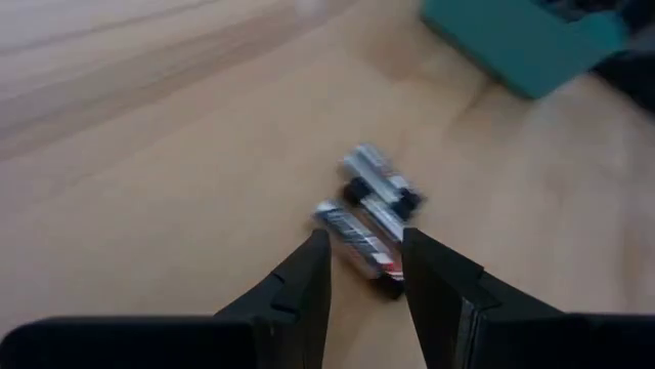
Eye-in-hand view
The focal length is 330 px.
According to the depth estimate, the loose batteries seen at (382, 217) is 5.8 inches from the camera.
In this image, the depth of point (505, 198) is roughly 7.9 inches.
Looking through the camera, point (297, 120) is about 6.8 inches away.
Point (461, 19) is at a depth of 10.4 inches.
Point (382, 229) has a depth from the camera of 5.8 inches.
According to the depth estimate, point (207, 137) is 5.8 inches from the camera.
